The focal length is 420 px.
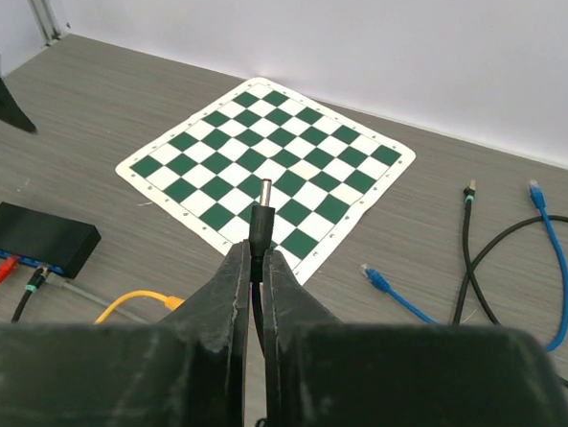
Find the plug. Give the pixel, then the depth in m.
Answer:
[261,213], 0.140 m

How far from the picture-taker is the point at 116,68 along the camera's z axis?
77.8cm

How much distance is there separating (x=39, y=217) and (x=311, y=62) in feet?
1.602

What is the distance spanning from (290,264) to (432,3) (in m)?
0.409

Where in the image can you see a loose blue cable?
(564, 267)

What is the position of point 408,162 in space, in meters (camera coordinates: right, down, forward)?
(0.190, -0.078, 0.641)

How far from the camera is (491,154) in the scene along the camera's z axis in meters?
0.662

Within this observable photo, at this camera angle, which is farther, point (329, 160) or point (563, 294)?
point (329, 160)

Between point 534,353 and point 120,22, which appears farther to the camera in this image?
point 120,22

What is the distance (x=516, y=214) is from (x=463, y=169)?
0.329 feet

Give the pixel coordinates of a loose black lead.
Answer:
(465, 247)

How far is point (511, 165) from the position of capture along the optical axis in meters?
0.649

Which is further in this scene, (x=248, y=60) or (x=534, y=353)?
(x=248, y=60)

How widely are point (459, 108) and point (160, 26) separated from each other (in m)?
0.561

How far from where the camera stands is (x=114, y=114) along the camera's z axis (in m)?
0.690

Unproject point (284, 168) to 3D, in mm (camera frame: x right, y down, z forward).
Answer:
(1, -67, 622)

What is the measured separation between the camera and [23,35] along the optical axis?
0.826 metres

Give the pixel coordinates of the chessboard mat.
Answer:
(336, 155)

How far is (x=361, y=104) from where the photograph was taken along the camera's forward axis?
0.723 m

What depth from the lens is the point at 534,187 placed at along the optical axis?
593 mm

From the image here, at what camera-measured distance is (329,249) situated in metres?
0.534
